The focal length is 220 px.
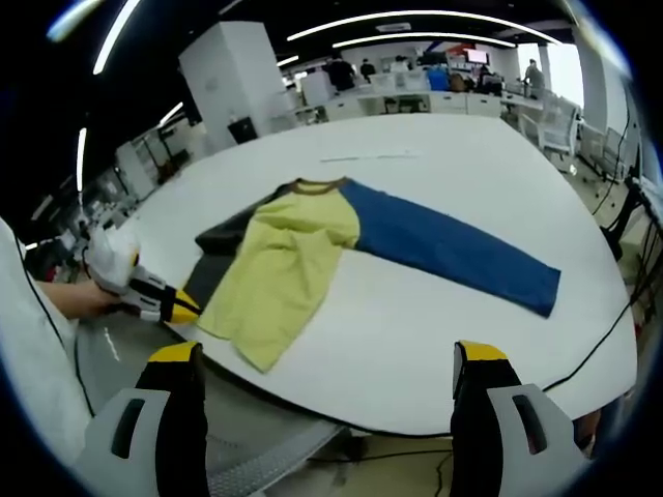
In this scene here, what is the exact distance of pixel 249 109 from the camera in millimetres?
2335

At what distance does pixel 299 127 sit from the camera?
44.91 inches

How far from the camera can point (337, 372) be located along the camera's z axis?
198 mm

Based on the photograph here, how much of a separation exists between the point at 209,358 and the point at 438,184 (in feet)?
1.62

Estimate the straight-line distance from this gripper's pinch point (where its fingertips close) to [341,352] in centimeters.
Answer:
10.1

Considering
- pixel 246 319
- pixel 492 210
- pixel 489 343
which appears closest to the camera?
pixel 489 343

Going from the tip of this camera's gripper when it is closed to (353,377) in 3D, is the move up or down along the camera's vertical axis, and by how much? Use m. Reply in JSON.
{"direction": "down", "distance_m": 0.072}

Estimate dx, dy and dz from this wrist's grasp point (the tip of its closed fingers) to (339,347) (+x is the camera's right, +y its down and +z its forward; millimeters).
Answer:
(1, 50, 90)

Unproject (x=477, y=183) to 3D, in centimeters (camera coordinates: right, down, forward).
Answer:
(30.2, -13.2, 35.6)

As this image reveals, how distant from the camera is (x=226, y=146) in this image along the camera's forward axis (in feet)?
9.35

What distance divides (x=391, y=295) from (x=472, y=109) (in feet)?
7.80

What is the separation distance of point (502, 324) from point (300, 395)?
0.23m

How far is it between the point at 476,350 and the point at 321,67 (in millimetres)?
5706

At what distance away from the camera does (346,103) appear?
2013 mm

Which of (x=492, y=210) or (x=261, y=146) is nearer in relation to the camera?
(x=492, y=210)

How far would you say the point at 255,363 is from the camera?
21.8 cm

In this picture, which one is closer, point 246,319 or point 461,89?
point 246,319

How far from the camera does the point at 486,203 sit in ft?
1.02

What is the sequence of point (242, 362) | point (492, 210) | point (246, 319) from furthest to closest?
point (492, 210), point (246, 319), point (242, 362)

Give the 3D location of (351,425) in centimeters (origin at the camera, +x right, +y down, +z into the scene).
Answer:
(2.2, 16.4, 15.5)

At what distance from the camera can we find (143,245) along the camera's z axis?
2.011 ft

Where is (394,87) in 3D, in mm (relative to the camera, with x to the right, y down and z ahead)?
(698, -1701, 1778)

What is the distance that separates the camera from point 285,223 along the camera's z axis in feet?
1.28

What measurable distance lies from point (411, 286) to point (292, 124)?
132.47 inches

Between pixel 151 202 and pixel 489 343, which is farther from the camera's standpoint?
pixel 151 202

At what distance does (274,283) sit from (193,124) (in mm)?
3837

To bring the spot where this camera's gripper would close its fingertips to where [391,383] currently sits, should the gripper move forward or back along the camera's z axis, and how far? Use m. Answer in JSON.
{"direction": "forward", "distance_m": 0.047}
